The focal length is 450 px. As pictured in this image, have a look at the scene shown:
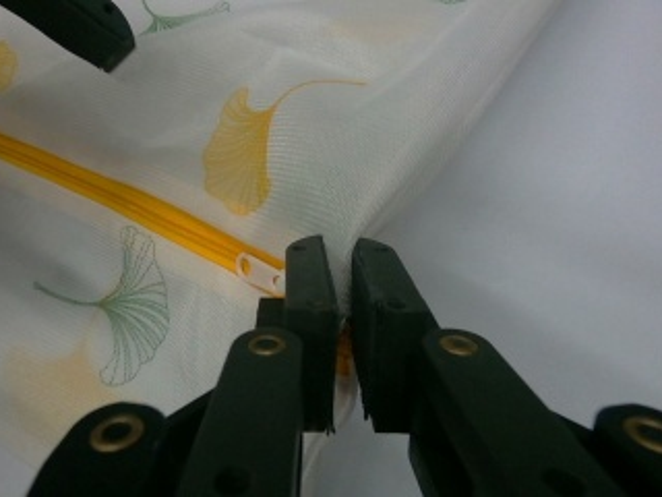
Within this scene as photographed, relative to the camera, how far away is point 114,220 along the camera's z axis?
164 mm

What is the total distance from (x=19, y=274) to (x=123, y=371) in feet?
0.204

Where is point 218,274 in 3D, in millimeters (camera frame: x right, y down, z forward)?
(-38, 9, 147)

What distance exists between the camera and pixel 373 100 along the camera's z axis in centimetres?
13.8

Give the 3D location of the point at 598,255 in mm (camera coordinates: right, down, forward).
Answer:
(89, 2, 156)

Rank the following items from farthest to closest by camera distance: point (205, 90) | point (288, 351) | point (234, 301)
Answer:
point (205, 90), point (234, 301), point (288, 351)

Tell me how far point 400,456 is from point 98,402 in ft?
0.320

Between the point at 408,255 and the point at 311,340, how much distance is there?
0.291 feet

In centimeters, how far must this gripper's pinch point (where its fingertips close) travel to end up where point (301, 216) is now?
2.0

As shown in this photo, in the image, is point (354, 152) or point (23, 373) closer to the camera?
point (354, 152)

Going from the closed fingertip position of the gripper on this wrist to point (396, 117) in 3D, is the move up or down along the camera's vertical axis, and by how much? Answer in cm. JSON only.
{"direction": "up", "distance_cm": 4.3}

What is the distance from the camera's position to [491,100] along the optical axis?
0.165 metres

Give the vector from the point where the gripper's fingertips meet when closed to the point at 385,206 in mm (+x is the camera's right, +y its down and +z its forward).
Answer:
(14, -17, 6)

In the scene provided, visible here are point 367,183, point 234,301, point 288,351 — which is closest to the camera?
point 288,351

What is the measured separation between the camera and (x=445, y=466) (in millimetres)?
65

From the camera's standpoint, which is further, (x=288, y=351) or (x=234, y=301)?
(x=234, y=301)

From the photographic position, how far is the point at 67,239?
0.165 meters

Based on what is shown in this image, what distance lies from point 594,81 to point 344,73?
9.5 cm

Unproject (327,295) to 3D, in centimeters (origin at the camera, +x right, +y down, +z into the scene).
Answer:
(-0.1, 0.8, 8.0)

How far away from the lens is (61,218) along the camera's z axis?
167 mm

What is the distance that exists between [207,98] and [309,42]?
4.5cm

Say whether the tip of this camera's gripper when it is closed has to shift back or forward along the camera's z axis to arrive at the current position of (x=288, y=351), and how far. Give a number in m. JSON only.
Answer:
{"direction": "back", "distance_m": 0.044}

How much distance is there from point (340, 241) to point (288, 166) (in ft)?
0.119

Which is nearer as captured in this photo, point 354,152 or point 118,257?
point 354,152

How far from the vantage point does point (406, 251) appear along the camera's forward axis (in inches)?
6.26

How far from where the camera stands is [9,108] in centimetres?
18.0

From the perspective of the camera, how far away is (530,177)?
16.6 centimetres
